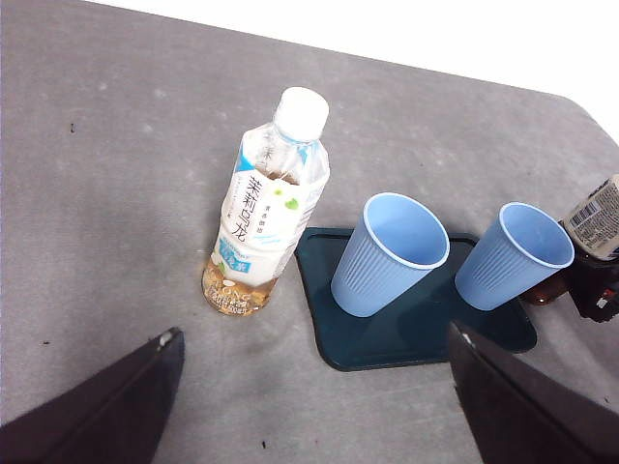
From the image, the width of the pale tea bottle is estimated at 61 millimetres.
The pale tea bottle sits 294 millimetres from the camera.
